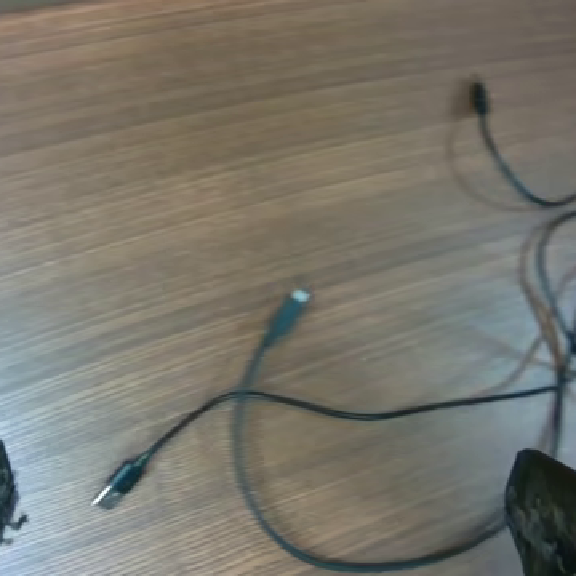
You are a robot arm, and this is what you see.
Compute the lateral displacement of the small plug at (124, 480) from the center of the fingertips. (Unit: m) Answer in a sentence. It's 0.077m left.
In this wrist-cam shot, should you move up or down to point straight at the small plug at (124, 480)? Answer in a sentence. Go down.
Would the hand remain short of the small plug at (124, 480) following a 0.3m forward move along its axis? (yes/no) no
